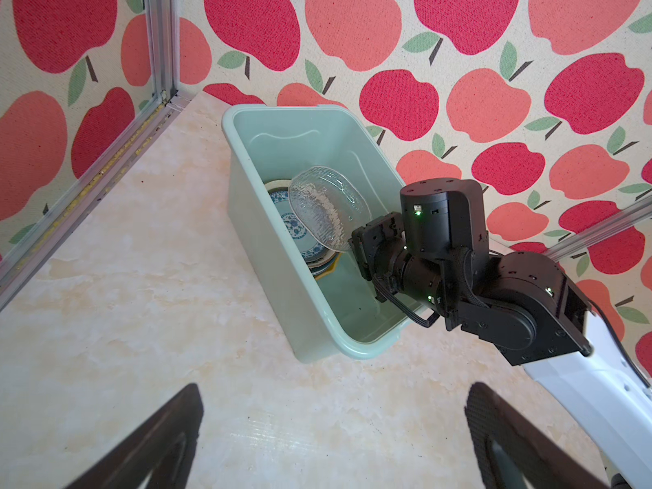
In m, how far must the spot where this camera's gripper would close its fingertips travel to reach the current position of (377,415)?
0.425

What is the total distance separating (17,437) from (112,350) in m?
0.100

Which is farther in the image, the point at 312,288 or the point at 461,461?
the point at 461,461

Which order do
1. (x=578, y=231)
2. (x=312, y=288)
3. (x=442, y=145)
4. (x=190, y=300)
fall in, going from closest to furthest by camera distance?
1. (x=312, y=288)
2. (x=190, y=300)
3. (x=442, y=145)
4. (x=578, y=231)

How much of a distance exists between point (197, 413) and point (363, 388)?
16.63 inches

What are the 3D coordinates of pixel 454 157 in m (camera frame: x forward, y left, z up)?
(0.697, -0.337, 0.214)

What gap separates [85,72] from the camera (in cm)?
42.6

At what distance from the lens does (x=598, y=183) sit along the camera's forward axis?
27.31 inches

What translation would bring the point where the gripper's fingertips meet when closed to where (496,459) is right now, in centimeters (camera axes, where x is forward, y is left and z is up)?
(-1.5, -4.8, -1.0)

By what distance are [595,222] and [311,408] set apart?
95.1 cm

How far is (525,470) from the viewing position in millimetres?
68

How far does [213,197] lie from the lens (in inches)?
20.82

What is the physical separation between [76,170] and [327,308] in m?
0.502

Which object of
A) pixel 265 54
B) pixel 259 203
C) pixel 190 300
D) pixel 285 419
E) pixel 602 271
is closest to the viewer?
pixel 259 203

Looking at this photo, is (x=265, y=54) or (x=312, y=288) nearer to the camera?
(x=312, y=288)

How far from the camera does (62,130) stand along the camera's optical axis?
0.421 meters

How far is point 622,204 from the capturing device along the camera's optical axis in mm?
724

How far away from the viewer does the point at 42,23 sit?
1.103ft

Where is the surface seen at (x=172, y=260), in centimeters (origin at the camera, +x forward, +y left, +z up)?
(44.4, 24.3, -2.3)

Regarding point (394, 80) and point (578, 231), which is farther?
point (578, 231)

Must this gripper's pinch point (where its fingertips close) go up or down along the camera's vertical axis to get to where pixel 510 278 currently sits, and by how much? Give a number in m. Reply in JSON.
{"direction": "up", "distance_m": 0.023}

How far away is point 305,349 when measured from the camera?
0.403 m

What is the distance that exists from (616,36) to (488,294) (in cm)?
61.6

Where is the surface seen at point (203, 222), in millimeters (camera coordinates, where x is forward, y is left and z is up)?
(496, 218, 38)

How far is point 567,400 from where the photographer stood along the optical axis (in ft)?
0.721

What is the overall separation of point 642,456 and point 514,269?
0.154 m

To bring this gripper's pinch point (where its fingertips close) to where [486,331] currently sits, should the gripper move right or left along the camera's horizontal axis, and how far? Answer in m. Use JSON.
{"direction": "right", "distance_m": 0.131}
